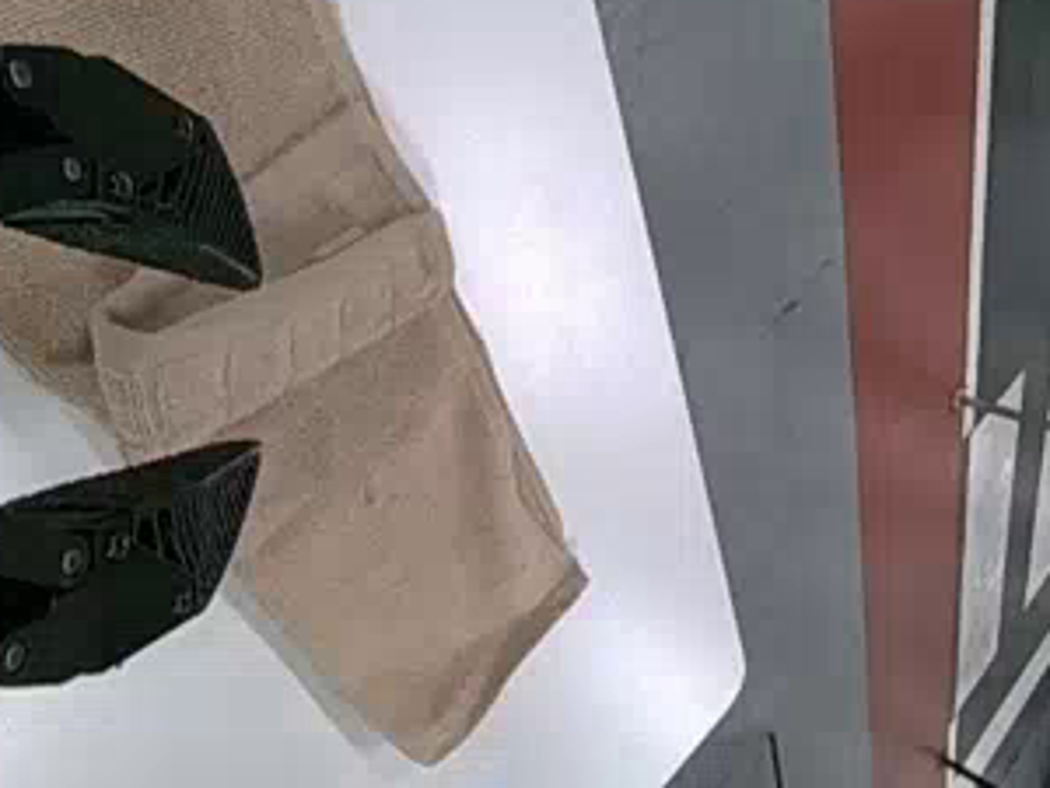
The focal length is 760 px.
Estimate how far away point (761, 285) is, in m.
1.976
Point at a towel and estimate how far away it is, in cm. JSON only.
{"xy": [404, 562], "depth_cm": 42.1}
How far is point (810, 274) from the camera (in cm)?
211.8
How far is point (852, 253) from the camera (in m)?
2.235
